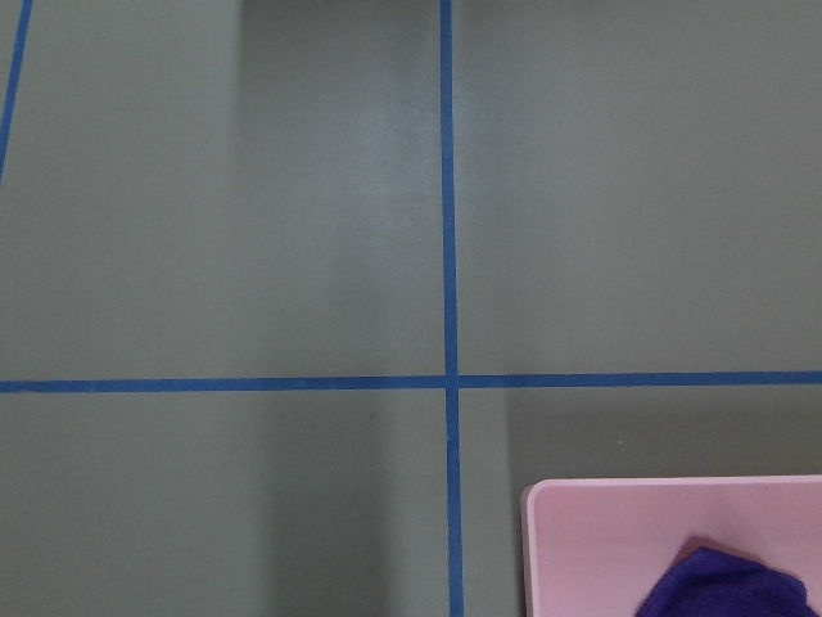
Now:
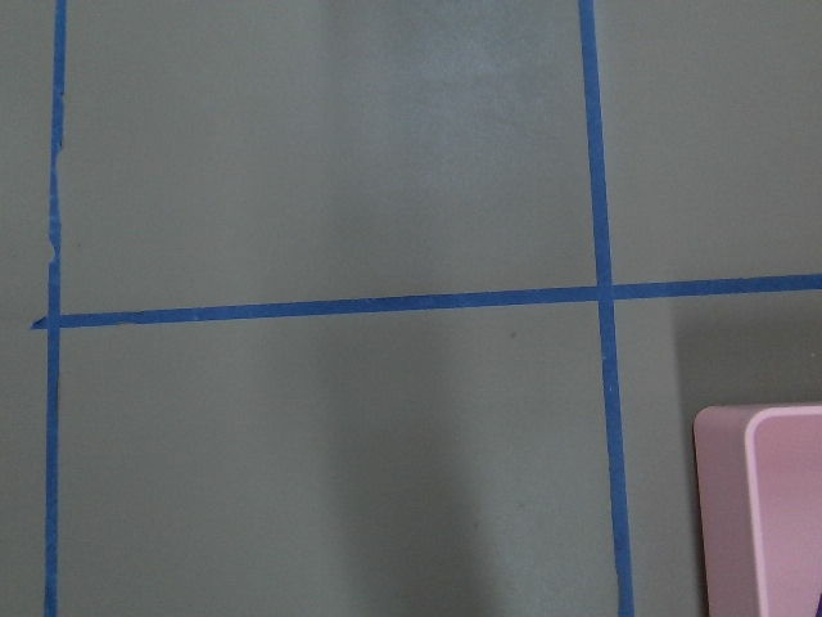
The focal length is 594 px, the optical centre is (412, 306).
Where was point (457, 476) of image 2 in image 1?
[316, 542]
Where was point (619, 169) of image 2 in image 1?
[467, 279]
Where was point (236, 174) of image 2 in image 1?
[145, 264]
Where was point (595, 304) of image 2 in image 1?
[443, 390]
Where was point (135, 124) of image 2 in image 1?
[60, 216]
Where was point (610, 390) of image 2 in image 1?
[452, 466]
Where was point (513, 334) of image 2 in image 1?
[372, 414]
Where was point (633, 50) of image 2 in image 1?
[482, 186]
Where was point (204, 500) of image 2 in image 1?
[80, 561]
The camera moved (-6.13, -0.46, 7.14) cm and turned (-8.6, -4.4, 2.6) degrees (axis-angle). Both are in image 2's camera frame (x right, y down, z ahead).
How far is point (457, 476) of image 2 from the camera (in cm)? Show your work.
Same point in image 1: (316, 542)
Lens distortion: small
Corrected for the turn = (316, 542) rotated by (8.6, 4.4, -2.6) degrees = (374, 445)
Shift in x = 374 - 457 = -83 px
Pixels from centre = 374 - 412 = -38 px
Depth = (focal length * move right - pixels from centre * move ahead) / shift = (594 * (-6.13) - (-38) * 7.14) / (-83) = (-3641.22 - (-271.32)) / (-83) = -3369.9 / (-83) = 40.6 cm
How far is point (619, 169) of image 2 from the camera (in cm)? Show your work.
Same point in image 1: (467, 279)
Lens distortion: small
Corrected for the turn = (467, 279) rotated by (8.6, 4.4, -2.6) degrees = (512, 184)
Shift in x = 512 - 619 = -107 px
Pixels from centre = 512 - 412 = 100 px
Depth = (focal length * move right - pixels from centre * move ahead) / shift = (594 * (-6.13) - 100 * 7.14) / (-107) = (-3641.22 - 714) / (-107) = -4355.22 / (-107) = 40.7 cm
